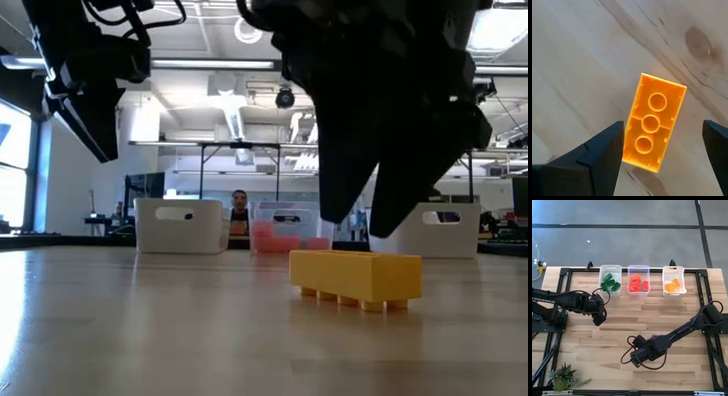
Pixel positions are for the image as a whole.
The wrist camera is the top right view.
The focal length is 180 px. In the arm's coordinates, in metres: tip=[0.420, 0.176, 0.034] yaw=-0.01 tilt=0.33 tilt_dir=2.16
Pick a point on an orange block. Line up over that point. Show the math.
Orange block: pixel (652, 124)
Going straight down, the gripper lands at: (667, 123)
Gap right in the image ≈ -0.010 m
Gap up in the image ≈ -0.001 m
Image right, in the arm's axes = (cos(yaw), sin(yaw)) = (cos(-0.01), sin(-0.01)) = (1.000, -0.010)
Image up, in the arm's axes = (-sin(yaw), cos(yaw)) = (0.010, 1.000)
Move = gap right × image right + gap up × image up = -0.010 × (1.000, -0.010) + (-0.001) × (0.010, 1.000) = (-0.010, -0.001) m
Target = tip + move = (0.420, 0.176) + (-0.010, -0.001) = (0.410, 0.175) m
Length of the move = √((-0.010)² + (-0.001)²) = 0.010 m
Already lined up (within 0.02 m)? 0.010 < 0.02, so yes
